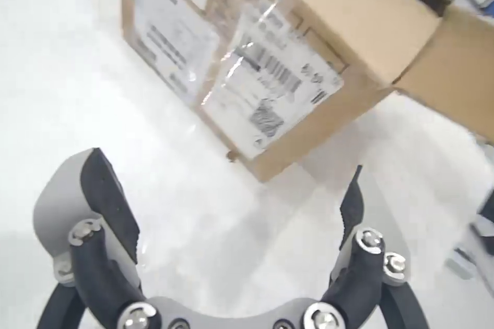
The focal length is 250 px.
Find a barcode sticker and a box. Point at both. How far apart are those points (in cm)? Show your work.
Barcode sticker: pixel (273, 78), depth ~ 18.1 cm
Box: pixel (278, 17), depth ~ 15.4 cm
Difference across the image ~ 3.0 cm
Depth difference = 18.1 - 15.4 = 2.7 cm
Distance = sqrt(difference across the image**2 + depth difference**2) = sqrt(3.0**2 + 2.7**2) = 4.0 cm
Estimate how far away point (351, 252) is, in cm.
8.1
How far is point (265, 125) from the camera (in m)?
0.21
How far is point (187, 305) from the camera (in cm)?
19.6
